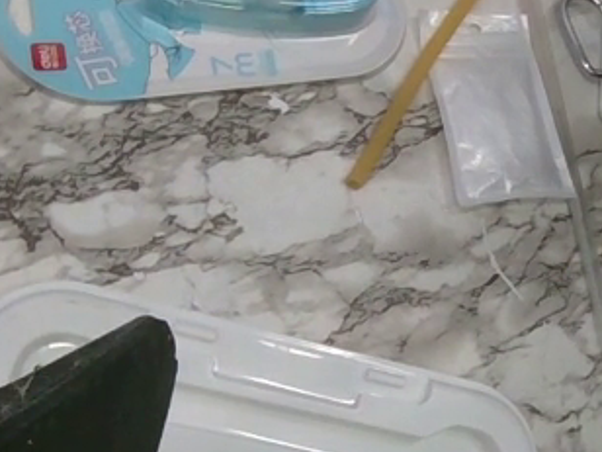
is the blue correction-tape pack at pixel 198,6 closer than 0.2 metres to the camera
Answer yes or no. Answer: No
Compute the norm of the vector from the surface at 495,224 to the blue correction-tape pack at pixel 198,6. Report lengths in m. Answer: 0.15 metres
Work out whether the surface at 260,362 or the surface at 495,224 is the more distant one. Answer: The surface at 495,224
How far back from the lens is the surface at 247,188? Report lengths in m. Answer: 0.35 metres
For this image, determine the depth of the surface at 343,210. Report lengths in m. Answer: 0.36 metres
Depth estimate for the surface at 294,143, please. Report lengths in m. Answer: 0.36 metres
